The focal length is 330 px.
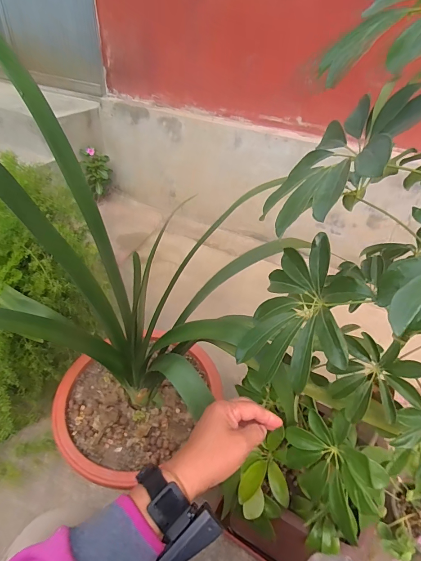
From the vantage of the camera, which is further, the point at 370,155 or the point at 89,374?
the point at 89,374

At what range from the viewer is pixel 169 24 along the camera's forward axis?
1317mm

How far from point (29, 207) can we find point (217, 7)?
119.4 cm

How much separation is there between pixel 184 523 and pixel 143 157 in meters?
1.52

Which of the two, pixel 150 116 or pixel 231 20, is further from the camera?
pixel 150 116

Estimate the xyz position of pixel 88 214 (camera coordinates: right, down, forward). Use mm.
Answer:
(-179, -97, 481)

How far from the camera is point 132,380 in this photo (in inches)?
26.27

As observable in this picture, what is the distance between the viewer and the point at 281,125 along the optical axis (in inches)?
52.62

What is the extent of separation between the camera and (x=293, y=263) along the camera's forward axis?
0.39 meters

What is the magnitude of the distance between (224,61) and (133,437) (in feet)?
4.37

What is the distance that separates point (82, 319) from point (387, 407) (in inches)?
29.47

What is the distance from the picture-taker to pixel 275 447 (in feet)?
1.71

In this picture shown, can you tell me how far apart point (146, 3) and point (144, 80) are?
269mm

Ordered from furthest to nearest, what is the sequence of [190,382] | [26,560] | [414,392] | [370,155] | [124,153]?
1. [124,153]
2. [190,382]
3. [414,392]
4. [26,560]
5. [370,155]

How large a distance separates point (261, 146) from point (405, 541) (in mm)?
1234

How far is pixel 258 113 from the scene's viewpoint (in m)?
1.34

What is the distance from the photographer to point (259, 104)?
131.7 centimetres

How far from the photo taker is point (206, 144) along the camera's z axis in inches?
55.07

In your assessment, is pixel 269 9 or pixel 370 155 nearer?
pixel 370 155

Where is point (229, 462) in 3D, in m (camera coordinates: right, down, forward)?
(0.020, 0.194, 0.348)

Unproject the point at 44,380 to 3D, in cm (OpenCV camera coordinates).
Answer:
(-42.6, 25.6, 84.1)

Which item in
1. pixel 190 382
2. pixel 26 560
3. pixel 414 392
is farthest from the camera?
pixel 190 382

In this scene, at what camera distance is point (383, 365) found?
0.37 meters
